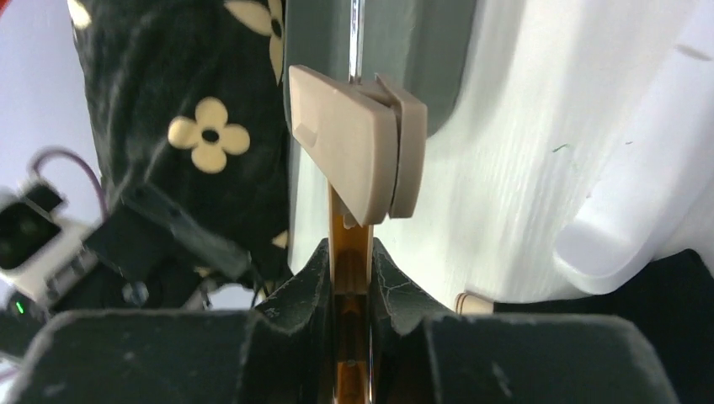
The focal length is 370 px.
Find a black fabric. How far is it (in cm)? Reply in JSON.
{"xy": [174, 58], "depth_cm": 47.3}
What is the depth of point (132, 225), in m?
0.26
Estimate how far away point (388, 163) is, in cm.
7.2
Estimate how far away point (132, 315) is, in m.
0.04
